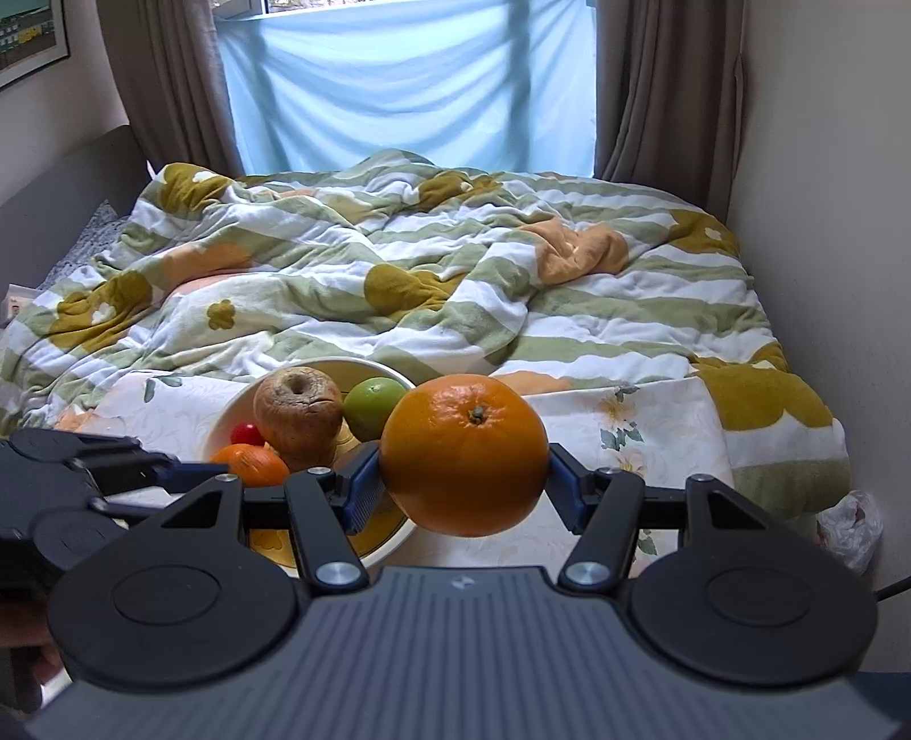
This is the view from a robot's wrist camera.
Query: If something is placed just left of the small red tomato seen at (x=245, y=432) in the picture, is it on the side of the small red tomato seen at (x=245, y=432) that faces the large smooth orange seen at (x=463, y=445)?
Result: No.
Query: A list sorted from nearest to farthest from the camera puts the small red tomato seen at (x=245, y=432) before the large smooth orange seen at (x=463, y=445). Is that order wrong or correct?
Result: Wrong.
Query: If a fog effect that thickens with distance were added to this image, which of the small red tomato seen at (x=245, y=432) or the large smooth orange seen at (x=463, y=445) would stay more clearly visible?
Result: The large smooth orange.
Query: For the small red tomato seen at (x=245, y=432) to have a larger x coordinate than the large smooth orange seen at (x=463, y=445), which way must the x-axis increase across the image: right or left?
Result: Left.
